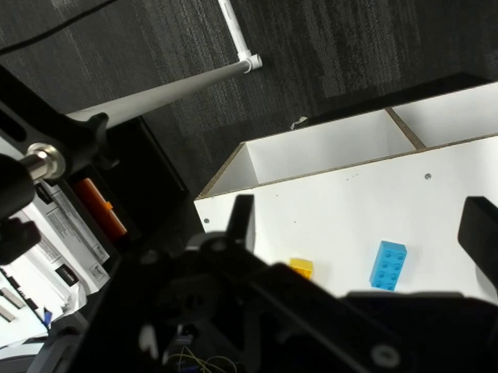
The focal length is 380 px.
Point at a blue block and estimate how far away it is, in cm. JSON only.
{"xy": [388, 265], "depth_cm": 49.8}
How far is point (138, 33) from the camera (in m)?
1.225
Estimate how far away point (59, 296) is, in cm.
81.2
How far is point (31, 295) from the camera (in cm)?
81.9
